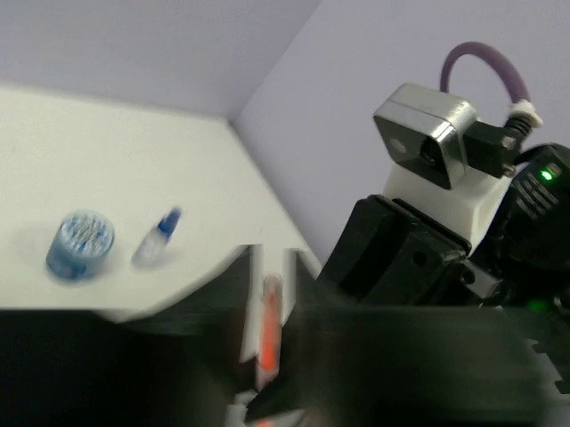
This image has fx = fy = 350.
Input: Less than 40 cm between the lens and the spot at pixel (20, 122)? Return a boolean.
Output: false
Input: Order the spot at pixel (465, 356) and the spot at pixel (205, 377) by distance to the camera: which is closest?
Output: spot at pixel (465, 356)
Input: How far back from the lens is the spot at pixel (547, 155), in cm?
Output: 17.6
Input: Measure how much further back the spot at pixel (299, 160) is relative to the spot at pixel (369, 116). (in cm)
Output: 11.9
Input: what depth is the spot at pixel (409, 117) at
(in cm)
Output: 15.1
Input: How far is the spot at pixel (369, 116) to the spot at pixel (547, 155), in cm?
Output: 63.4
